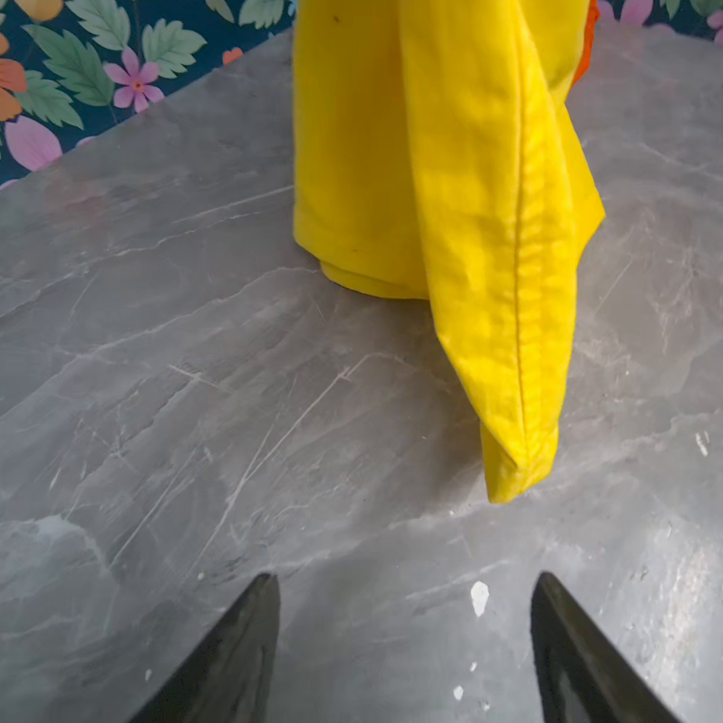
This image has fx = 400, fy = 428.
> how far is the yellow shorts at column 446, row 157 off the gripper line vertically in the hand cam
Round it.
Up: 9 cm.
> Approach-axis distance from fingertips to the yellow shorts, please. Round it.
8 cm.
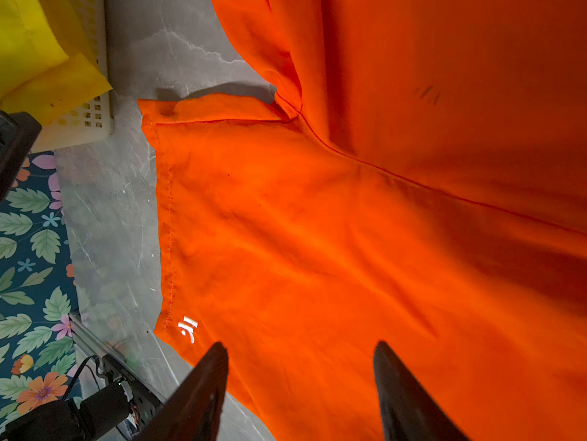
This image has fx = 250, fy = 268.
> Approach-axis distance from fingertips to the small white logo at column 188, row 329, please. Round it.
16 cm.
